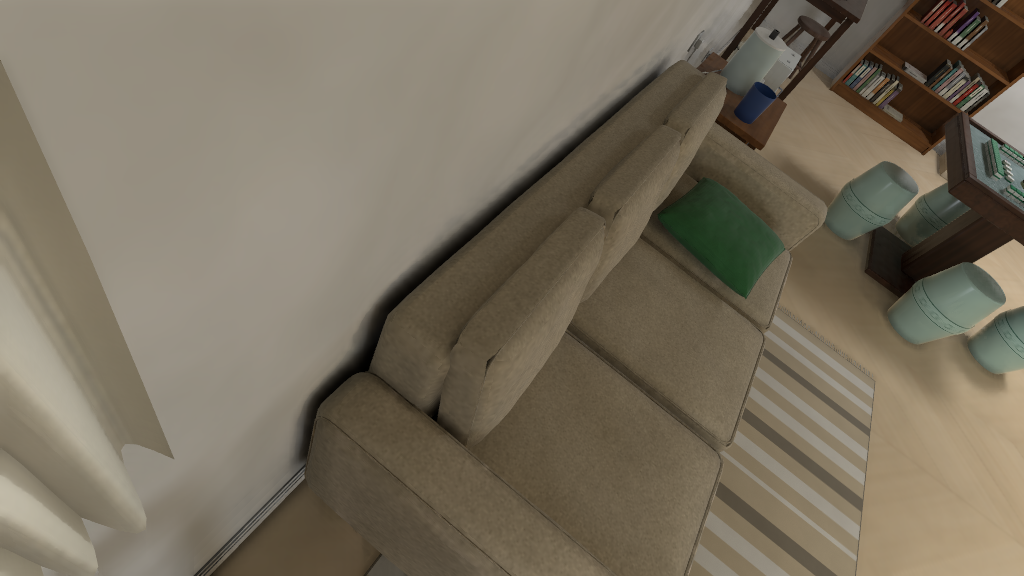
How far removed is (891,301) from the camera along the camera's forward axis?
10.082ft

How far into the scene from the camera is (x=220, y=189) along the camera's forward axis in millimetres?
411

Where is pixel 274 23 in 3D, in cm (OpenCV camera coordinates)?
(-15.7, -17.5, 34.8)

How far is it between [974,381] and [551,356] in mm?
2873

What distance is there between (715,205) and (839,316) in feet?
4.674

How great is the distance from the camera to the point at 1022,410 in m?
2.920

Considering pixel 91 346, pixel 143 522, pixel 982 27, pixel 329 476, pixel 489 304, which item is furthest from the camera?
pixel 982 27

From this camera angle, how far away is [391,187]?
678 mm

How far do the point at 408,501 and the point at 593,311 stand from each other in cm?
81.5

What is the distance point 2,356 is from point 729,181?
2.309m

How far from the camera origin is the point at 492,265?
1068 mm

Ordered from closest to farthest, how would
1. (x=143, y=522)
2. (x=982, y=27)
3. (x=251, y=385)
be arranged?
(x=143, y=522), (x=251, y=385), (x=982, y=27)

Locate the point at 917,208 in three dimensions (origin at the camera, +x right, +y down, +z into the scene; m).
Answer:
(2.668, -0.523, 3.472)

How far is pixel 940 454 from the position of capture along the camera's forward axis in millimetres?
2457

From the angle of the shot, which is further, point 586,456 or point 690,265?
point 690,265

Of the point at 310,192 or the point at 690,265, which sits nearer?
the point at 310,192

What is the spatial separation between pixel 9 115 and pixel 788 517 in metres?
2.302

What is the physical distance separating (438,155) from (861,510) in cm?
226.7

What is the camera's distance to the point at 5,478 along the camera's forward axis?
0.965ft

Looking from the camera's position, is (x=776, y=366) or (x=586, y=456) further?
(x=776, y=366)

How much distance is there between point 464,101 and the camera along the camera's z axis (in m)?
0.690

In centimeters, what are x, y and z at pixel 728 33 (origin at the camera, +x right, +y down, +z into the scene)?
(154.1, -181.2, 375.6)

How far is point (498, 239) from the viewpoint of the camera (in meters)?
1.116
